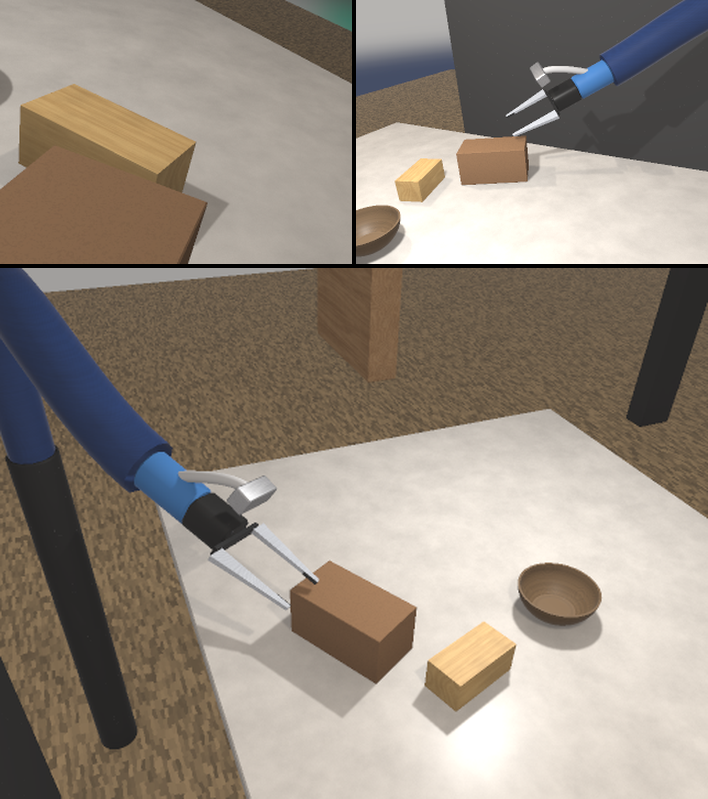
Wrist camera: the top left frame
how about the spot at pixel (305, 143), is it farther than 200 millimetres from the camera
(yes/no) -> Yes
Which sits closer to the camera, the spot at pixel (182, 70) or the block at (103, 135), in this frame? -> The block at (103, 135)
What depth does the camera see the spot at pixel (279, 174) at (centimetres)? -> 38.0 centimetres
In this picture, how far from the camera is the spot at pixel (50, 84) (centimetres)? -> 42.9 centimetres
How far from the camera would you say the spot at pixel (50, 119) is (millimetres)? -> 291 millimetres
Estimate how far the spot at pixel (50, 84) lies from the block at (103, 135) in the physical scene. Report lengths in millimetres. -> 162 millimetres
